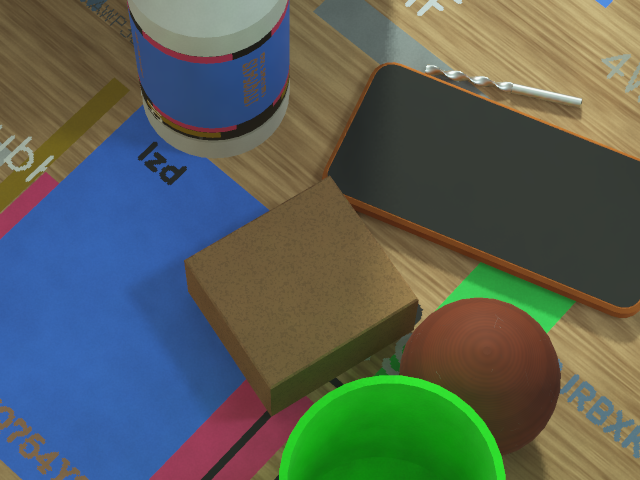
The width of the box is 7.4 cm.
Comparing the drill bit and the ball, the more distant object is the drill bit.
The camera sees the box at a depth of 74.1 cm.
